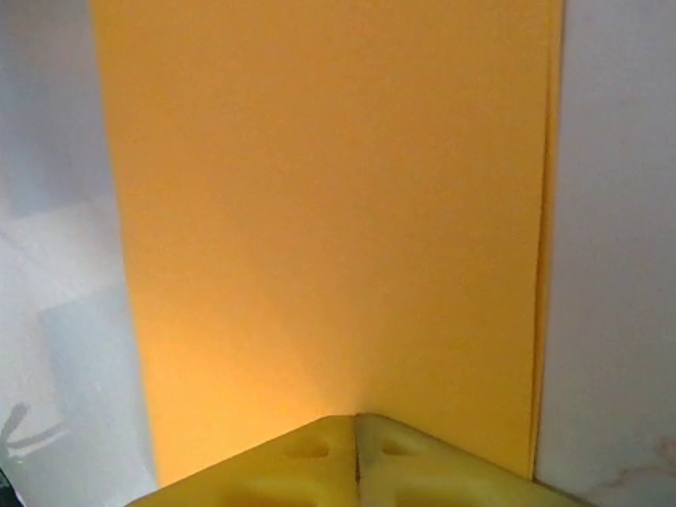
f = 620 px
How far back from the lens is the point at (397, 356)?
82 mm
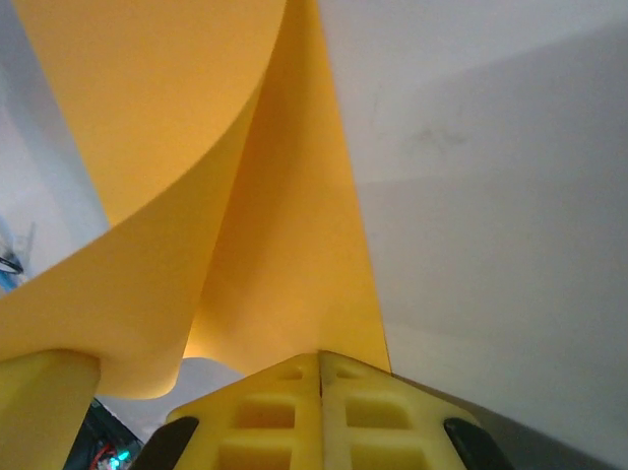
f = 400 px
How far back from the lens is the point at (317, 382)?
76 mm
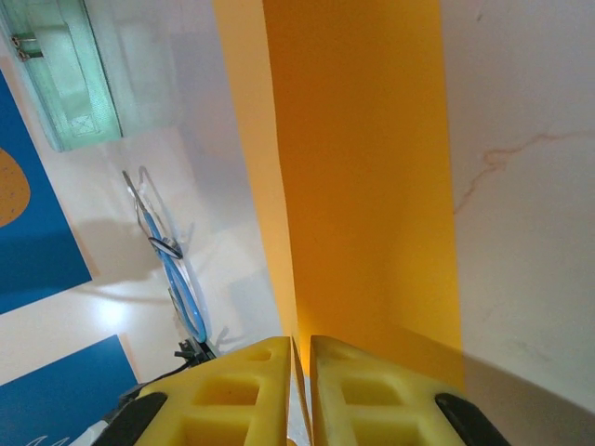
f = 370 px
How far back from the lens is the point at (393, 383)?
71 mm
